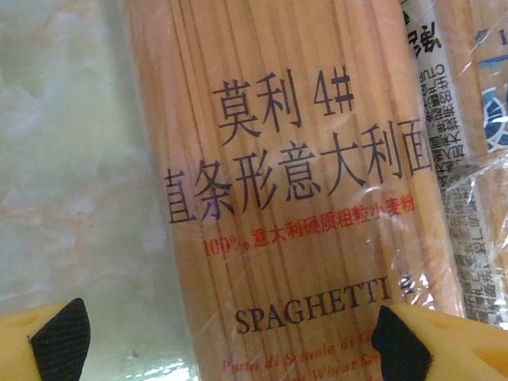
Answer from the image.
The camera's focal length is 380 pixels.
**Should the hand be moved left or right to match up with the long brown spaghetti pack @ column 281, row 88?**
right

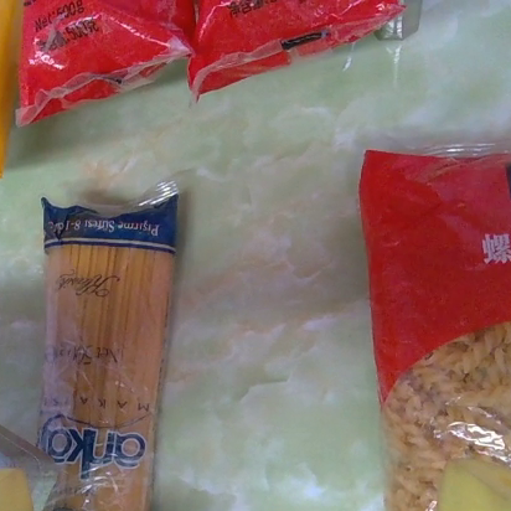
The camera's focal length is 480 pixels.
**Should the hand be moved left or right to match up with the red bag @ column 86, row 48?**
left

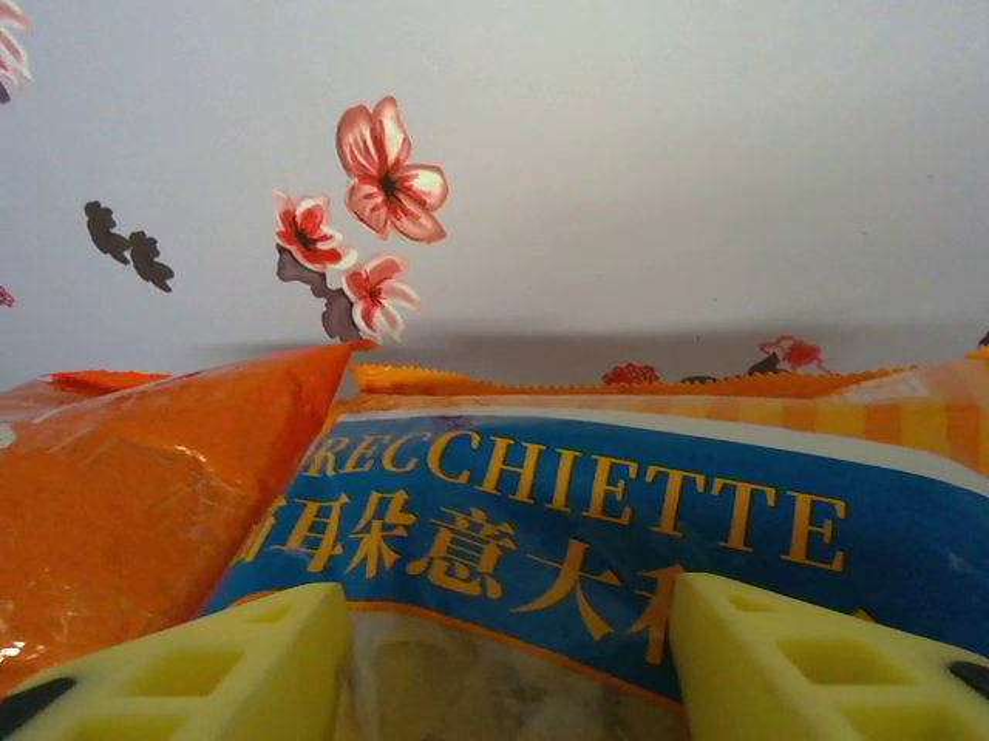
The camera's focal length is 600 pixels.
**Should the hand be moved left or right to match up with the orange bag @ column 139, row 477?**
left

